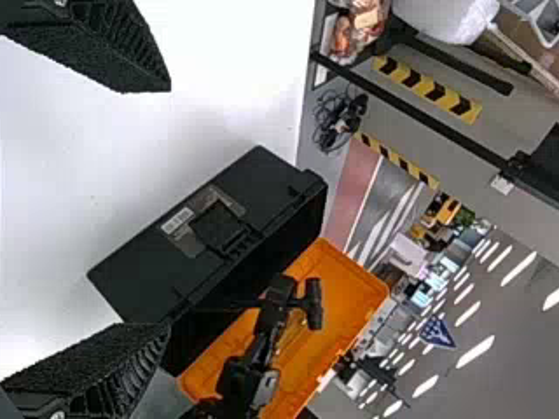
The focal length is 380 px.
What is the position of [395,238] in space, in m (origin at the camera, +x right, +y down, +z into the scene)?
(2.708, 0.671, 8.597)

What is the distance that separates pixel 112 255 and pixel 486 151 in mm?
1559

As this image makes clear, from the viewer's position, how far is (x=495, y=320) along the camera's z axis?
5.427 meters

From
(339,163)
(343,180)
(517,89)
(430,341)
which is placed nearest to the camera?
(517,89)

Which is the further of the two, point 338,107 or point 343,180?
point 343,180

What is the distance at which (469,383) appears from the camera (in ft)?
16.001

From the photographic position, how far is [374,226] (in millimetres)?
6001

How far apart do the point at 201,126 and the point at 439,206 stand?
9.600m

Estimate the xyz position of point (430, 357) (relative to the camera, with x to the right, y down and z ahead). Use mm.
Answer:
(2872, 2809, 6938)

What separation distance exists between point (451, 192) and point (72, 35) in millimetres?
2811

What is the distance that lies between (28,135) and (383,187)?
4.805 metres

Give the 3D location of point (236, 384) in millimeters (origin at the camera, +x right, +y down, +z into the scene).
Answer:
(-52, 219, 478)

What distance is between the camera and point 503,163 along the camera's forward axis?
5.006 ft

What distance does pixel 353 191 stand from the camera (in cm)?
401.7

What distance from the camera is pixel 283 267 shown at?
699mm

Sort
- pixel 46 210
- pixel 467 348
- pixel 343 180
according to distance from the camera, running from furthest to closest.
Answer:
pixel 467 348 > pixel 343 180 > pixel 46 210

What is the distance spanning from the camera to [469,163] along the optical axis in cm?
242.7

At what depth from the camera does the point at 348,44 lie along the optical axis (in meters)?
2.007

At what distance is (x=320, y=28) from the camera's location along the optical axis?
6.154 ft

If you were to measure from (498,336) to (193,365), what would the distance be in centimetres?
556.5

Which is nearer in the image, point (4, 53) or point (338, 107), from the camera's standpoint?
point (4, 53)

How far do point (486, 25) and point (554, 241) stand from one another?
142.1 centimetres

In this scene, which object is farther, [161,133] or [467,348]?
[467,348]
